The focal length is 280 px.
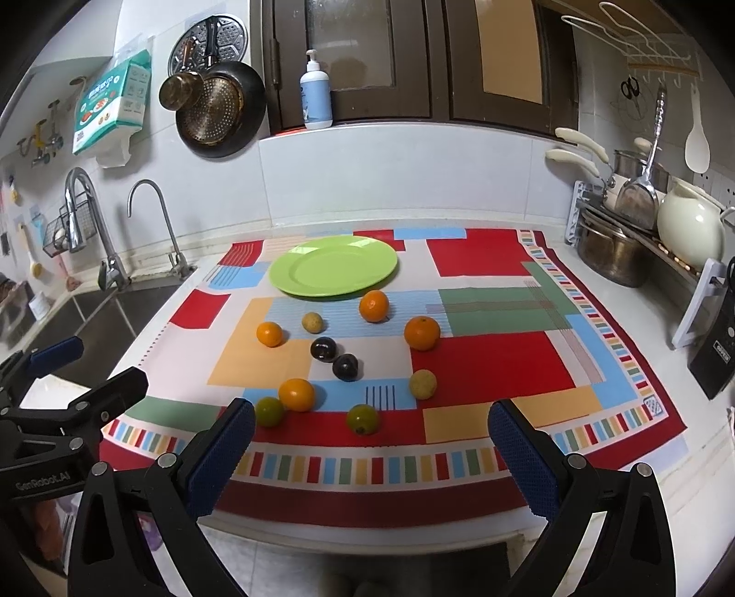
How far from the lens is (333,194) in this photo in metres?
0.56

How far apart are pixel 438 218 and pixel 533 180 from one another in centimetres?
25.1

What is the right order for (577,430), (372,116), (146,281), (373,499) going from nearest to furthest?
(373,499), (577,430), (372,116), (146,281)

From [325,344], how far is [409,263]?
10.15 inches

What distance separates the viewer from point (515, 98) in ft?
1.46

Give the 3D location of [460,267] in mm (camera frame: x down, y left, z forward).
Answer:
(-86, -156, 477)

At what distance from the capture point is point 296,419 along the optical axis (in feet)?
0.83

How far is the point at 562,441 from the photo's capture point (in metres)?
0.20

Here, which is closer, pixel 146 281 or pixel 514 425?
pixel 514 425

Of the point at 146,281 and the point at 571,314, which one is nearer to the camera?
the point at 571,314

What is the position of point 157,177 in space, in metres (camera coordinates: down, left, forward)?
(-0.349, 0.542, 0.497)

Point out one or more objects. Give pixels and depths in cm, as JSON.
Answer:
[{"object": "green plate", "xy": [334, 266], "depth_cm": 49.0}, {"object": "fruits", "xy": [345, 363], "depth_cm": 28.1}]

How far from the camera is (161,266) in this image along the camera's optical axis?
0.61 meters

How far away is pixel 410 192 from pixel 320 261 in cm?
24.3

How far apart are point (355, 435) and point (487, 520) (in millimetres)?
138

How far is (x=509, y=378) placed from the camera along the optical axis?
10.87 inches

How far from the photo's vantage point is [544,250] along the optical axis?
0.52m

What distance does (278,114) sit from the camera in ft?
1.62
